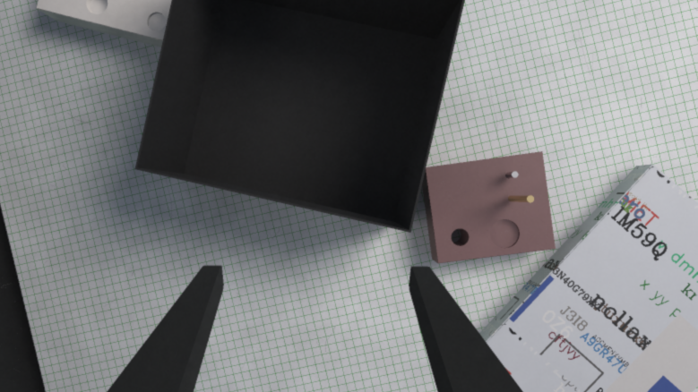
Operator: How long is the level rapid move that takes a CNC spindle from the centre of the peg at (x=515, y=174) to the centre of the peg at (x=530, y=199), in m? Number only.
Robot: 0.022
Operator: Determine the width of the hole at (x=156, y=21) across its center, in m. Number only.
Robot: 0.018
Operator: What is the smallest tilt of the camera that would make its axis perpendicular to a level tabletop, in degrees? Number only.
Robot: 0
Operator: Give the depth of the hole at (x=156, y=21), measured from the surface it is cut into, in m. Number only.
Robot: 0.003
